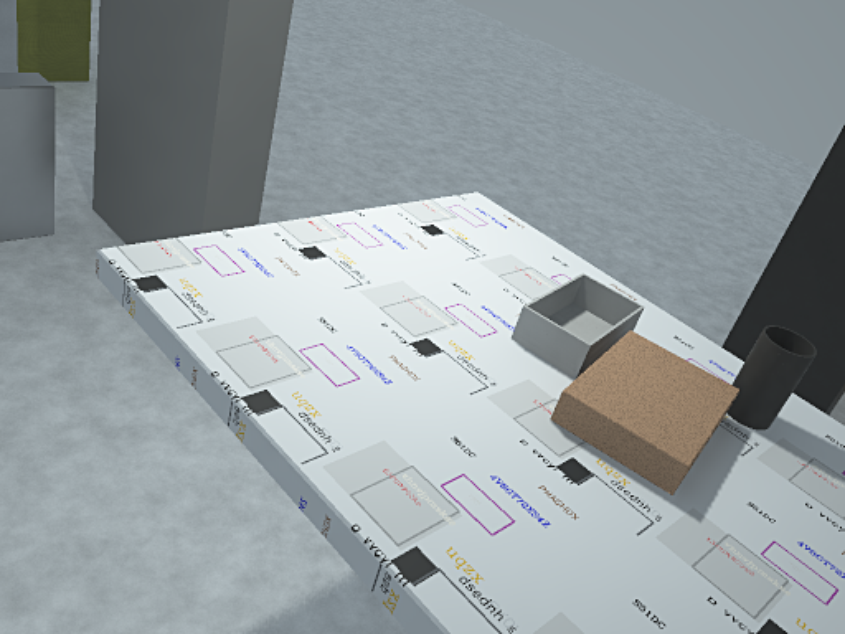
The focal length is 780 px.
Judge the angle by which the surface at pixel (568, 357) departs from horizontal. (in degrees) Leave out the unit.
90
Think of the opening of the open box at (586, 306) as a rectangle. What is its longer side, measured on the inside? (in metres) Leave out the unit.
0.12
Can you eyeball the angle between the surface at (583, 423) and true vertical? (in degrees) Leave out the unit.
0
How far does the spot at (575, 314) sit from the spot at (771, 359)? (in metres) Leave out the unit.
0.20
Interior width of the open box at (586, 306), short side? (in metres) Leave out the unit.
0.07
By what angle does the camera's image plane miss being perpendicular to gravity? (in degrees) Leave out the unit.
59
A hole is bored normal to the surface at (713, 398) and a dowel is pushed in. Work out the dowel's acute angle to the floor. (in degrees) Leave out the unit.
90
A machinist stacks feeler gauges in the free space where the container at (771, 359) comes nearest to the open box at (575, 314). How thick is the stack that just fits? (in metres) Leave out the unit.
0.11
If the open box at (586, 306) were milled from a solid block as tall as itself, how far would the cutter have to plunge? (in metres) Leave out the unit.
0.03
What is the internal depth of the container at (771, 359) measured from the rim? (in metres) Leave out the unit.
0.08
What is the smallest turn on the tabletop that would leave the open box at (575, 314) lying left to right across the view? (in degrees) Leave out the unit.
52
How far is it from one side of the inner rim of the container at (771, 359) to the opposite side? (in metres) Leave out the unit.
0.04
